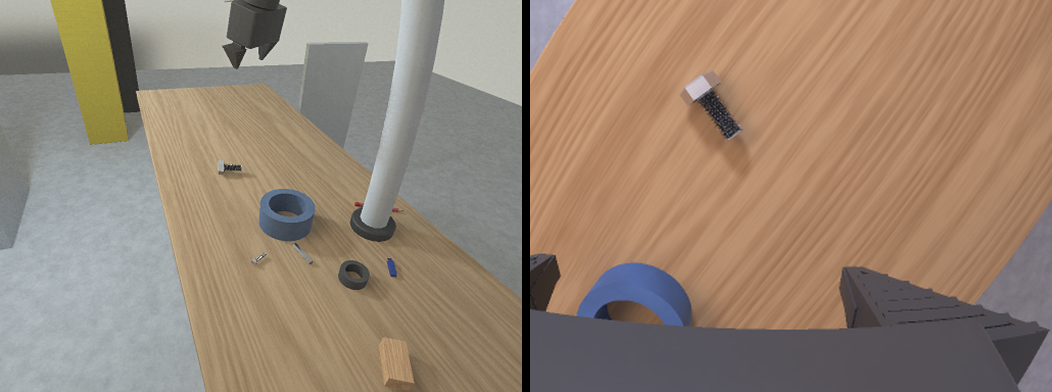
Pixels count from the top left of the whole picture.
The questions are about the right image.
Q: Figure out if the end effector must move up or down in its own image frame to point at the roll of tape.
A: down
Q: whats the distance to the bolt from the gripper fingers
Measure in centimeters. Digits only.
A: 25.0
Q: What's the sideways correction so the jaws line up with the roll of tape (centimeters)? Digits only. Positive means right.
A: -8.6
